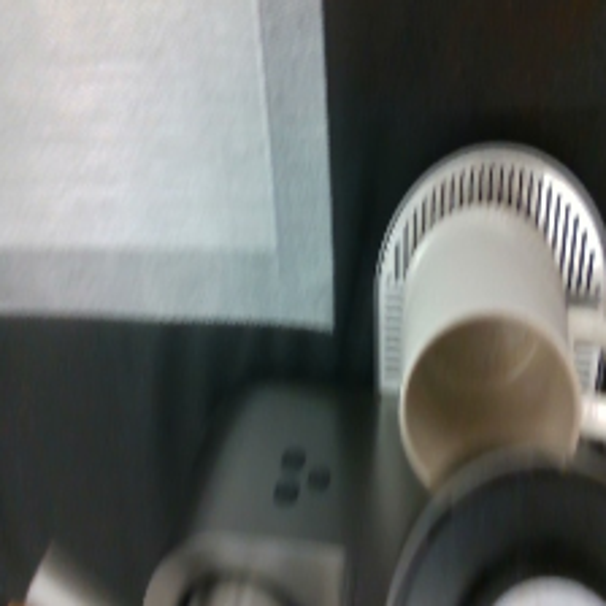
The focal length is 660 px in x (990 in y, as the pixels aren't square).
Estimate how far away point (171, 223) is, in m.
0.49
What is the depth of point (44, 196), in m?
0.50
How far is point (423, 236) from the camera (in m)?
0.42
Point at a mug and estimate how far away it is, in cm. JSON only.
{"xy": [488, 334], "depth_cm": 43.9}
